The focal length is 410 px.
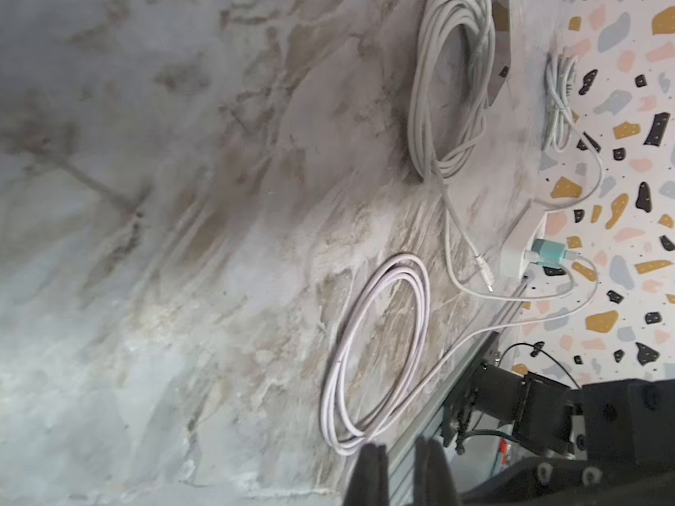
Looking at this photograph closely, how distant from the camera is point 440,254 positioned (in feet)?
1.243

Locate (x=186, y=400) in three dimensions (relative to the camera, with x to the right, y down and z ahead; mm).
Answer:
(-60, 57, 184)

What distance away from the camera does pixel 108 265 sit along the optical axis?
0.477 ft

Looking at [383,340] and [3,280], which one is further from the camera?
[383,340]

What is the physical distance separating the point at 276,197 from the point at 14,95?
3.78 inches

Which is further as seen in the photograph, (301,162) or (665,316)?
(665,316)

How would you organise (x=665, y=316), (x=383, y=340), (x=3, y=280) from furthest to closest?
(x=665, y=316) → (x=383, y=340) → (x=3, y=280)

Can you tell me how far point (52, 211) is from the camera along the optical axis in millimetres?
130

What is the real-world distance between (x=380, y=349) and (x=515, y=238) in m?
0.353

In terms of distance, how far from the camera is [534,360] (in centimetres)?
84.5

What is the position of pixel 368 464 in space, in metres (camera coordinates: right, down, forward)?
(0.007, 0.041, 0.085)

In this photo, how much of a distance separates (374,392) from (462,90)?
9.72 inches

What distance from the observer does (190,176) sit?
0.523ft

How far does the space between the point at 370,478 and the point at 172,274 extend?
112mm

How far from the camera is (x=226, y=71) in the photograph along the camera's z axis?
0.159 metres

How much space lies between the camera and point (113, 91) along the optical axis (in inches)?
5.23

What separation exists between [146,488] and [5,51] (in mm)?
149

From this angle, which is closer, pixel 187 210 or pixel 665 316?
pixel 187 210

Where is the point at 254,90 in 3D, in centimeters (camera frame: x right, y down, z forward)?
(-3.3, -6.2, 17.1)

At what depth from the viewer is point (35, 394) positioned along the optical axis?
0.139 meters

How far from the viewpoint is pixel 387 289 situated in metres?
0.306

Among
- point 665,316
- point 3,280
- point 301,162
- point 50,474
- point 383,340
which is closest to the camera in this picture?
point 3,280
